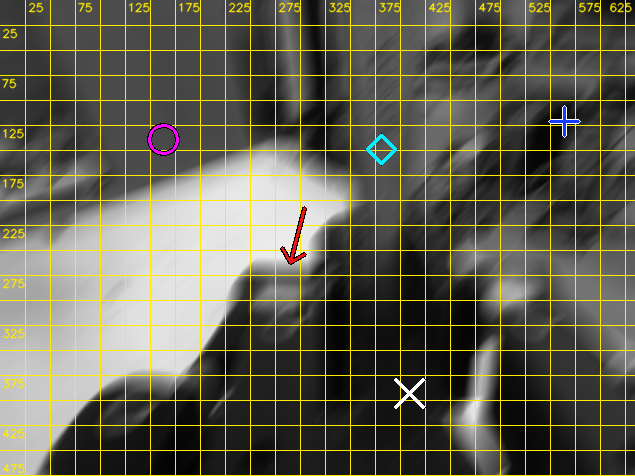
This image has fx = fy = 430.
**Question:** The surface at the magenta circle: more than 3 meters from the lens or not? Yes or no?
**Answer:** no

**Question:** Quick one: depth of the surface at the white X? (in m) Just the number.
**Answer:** 0.10

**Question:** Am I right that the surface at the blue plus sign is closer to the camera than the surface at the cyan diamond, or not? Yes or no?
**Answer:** no

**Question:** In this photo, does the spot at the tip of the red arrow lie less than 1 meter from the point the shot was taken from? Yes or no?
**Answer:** yes

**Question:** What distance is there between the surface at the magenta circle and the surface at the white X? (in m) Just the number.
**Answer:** 2.20

